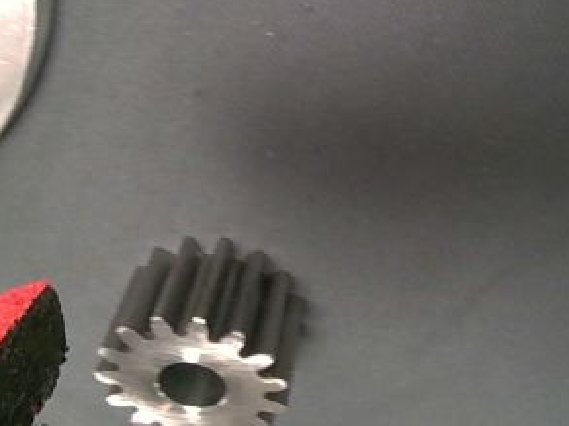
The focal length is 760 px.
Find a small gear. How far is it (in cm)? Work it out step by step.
Pixel: (198, 348)
Edge pixels: (111, 323), (294, 356)
Size in pixels = sqrt((294 - 111)^2 + (356 - 323)^2) = 186 px
Physical size: about 3.9 cm
Distance = focal length * physical size / size in pixels = 760 * 3.9 / 186 = 15.9 cm
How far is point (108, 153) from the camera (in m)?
0.160
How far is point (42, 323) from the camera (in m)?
0.092
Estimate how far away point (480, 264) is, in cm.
17.1
